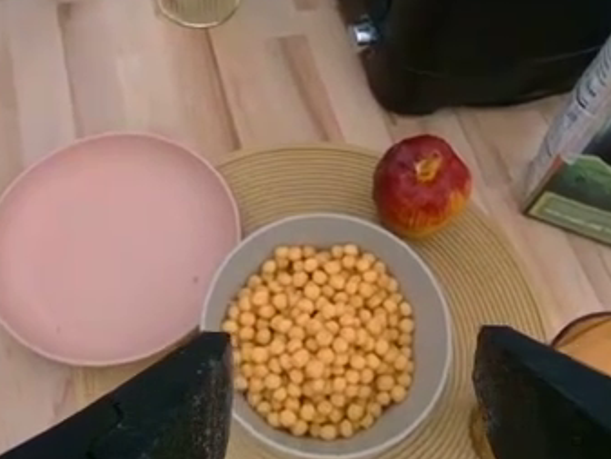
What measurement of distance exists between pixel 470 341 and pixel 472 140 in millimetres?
198

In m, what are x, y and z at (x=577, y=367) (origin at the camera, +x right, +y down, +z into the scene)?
(0.040, 0.020, 0.085)

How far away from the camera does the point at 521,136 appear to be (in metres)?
0.564

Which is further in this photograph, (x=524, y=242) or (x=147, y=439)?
(x=524, y=242)

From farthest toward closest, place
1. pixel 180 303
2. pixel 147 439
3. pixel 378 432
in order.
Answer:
pixel 180 303 > pixel 378 432 > pixel 147 439

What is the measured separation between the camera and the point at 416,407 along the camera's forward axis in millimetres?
389

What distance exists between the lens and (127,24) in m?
0.581

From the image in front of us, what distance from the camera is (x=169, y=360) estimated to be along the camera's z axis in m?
0.087

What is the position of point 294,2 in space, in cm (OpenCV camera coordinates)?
(-1.1, -23.5, 61.4)

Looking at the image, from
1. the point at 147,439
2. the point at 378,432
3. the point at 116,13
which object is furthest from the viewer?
the point at 116,13

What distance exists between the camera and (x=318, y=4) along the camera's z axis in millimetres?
616

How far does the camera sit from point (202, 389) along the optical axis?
0.080m

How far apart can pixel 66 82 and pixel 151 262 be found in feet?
0.668

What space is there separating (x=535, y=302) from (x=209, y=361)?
1.483 ft

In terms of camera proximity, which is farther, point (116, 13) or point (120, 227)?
point (116, 13)

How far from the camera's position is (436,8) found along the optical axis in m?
0.450

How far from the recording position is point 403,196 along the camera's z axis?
43.9cm

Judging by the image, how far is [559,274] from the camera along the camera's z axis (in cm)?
50.3

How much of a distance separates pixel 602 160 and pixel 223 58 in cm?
35.0

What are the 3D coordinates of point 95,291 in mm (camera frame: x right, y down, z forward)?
(-164, 48, 456)

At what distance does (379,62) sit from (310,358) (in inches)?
11.07

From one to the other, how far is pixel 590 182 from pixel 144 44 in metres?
0.422

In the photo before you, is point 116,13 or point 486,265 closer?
point 486,265
